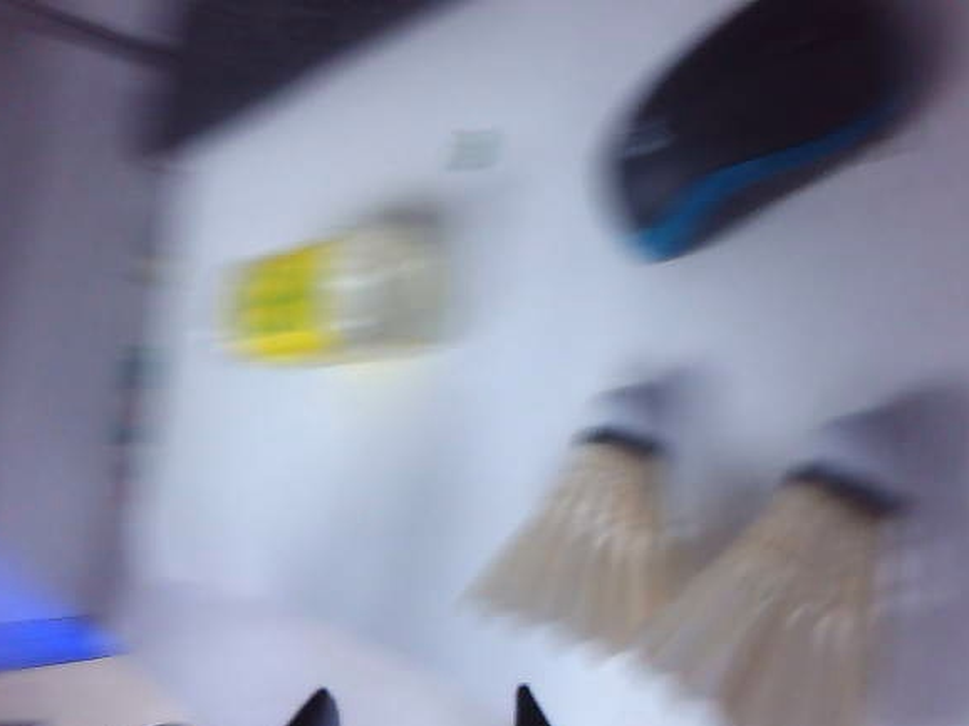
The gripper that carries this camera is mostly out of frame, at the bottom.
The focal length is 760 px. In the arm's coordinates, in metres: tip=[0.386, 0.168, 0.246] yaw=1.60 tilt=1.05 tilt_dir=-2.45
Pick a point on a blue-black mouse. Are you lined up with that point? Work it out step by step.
Blue-black mouse: pixel (760, 118)
Where the gripper would land if lowered straight down: (919, 633)
Offset right in the picture: about -0.016 m
Offset up in the picture: about 0.140 m
Picture right, in the arm's axes = (cos(yaw), sin(yaw)) = (cos(1.60), sin(1.60)) = (-0.029, 1.000)
Picture up, in the arm's axes = (-sin(yaw), cos(yaw)) = (-1.000, -0.029)
Move = offset right * picture right + offset up * picture up = -0.016 * (-0.029, 1.000) + 0.140 * (-1.000, -0.029) = (-0.140, -0.020) m
Target = tip + move = (0.386, 0.168) + (-0.140, -0.020) = (0.246, 0.148) m
Distance to move = sqrt((-0.140)^2 + (-0.020)^2) = 0.141 m
Lined up (within 0.02 m)? 0.141 >= 0.02, so no
